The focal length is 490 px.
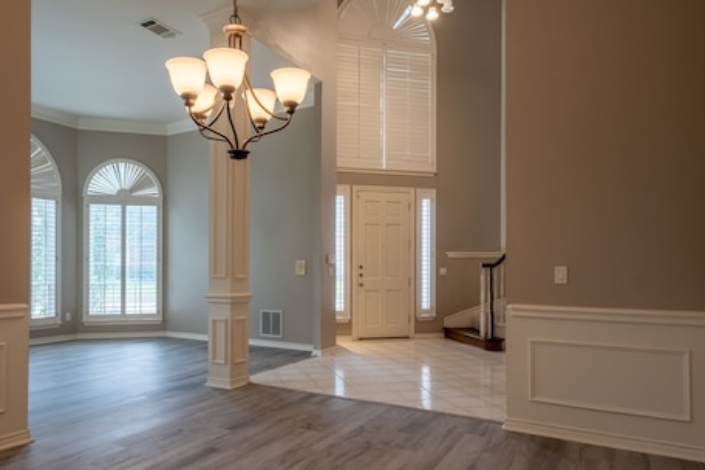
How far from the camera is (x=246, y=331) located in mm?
4831

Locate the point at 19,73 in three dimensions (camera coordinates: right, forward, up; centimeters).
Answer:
(-219, 318, 106)

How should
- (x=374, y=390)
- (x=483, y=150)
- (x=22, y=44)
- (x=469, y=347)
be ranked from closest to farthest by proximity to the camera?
(x=22, y=44) < (x=374, y=390) < (x=469, y=347) < (x=483, y=150)

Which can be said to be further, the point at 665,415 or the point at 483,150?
the point at 483,150

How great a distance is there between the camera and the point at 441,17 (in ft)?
28.4

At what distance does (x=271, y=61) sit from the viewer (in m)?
5.73

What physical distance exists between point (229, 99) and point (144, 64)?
3.92 metres

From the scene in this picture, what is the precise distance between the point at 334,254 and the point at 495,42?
4780mm

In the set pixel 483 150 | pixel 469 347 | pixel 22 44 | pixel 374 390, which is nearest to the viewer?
pixel 22 44

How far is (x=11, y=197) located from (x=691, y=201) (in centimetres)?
433

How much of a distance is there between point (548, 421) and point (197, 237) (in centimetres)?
609

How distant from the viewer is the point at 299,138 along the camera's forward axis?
701 cm

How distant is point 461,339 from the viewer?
25.0 ft

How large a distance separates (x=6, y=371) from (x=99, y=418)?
34.3 inches

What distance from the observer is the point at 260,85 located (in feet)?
21.2

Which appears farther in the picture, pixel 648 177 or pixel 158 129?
pixel 158 129

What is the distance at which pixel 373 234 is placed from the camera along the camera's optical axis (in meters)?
7.84

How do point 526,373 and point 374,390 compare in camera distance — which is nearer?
point 526,373

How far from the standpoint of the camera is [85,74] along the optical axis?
6284mm

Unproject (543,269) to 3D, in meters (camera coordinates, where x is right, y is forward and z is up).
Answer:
(1.35, 3.62, -0.26)

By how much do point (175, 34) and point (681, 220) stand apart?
16.1ft

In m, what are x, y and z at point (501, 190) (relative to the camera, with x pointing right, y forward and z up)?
(2.50, 8.69, 0.72)

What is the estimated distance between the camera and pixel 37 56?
571 centimetres
